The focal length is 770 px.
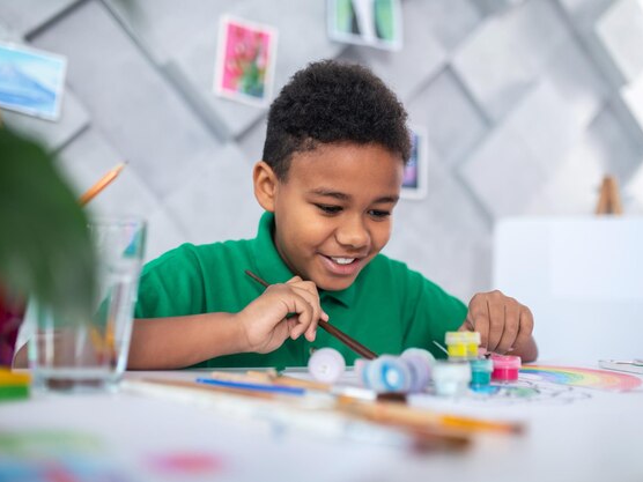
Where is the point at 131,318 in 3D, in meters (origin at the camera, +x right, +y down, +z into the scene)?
(-0.12, 0.05, 0.50)

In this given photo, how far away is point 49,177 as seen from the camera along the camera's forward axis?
0.21 m

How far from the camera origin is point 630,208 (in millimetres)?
2058

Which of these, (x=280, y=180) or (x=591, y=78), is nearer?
(x=280, y=180)

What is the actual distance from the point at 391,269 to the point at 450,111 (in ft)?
2.81

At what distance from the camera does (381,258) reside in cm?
108

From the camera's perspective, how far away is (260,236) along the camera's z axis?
0.97m

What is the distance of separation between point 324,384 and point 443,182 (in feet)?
4.41

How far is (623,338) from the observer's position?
4.82ft

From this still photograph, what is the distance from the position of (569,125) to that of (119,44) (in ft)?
3.86

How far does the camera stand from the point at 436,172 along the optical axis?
5.93 feet

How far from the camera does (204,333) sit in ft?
2.23

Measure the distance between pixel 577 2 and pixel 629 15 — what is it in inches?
6.6

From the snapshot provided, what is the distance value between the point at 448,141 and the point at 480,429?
5.04 feet

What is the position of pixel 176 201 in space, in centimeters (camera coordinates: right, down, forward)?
(-28, -8, 146)

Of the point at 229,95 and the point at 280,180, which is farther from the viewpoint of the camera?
the point at 229,95

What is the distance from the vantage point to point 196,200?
4.86ft

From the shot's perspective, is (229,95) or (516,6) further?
(516,6)

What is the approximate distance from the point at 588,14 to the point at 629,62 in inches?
6.9

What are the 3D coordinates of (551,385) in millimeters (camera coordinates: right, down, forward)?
(174, 110, 587)

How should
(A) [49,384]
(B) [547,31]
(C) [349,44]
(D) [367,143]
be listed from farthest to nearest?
1. (B) [547,31]
2. (C) [349,44]
3. (D) [367,143]
4. (A) [49,384]

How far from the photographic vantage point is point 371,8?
1683 mm

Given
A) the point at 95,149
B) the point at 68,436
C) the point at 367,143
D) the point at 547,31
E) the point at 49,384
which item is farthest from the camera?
the point at 547,31
